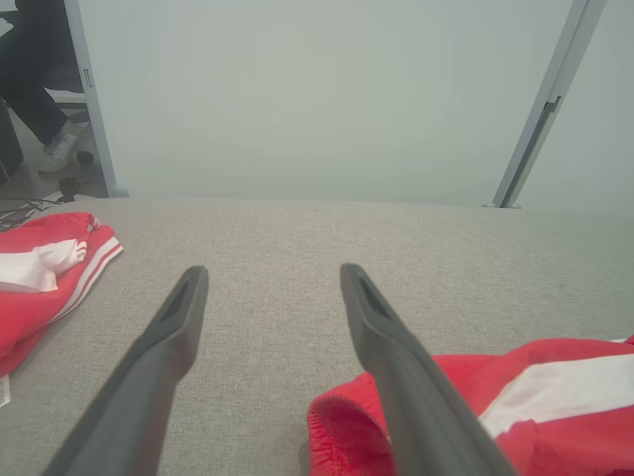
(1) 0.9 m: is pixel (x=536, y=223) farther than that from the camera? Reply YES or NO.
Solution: NO
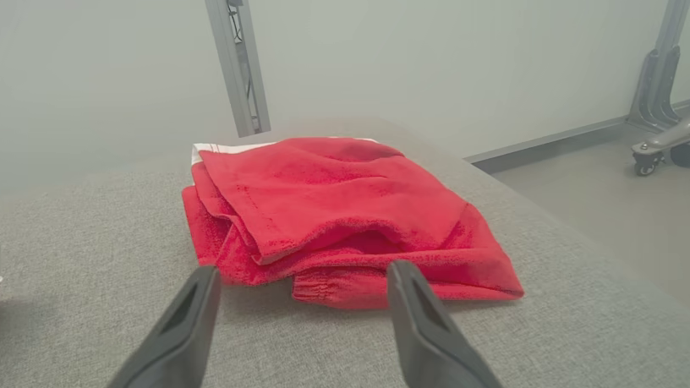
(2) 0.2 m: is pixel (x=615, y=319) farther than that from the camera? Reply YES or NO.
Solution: YES
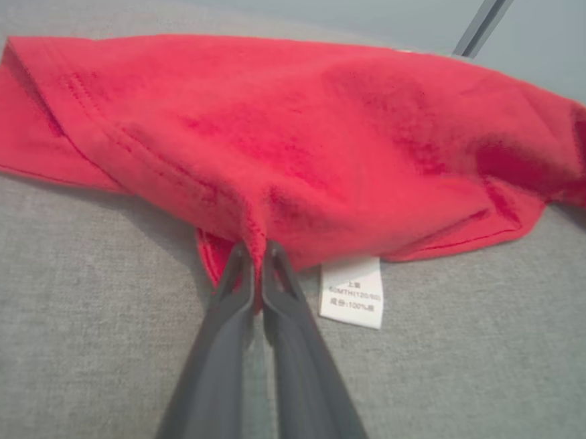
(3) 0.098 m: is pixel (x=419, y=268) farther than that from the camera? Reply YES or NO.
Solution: YES
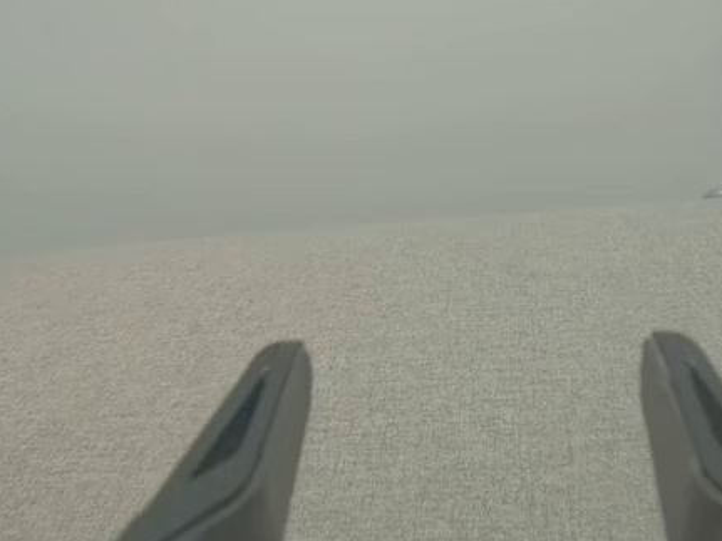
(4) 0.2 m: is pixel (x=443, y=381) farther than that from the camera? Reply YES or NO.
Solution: YES
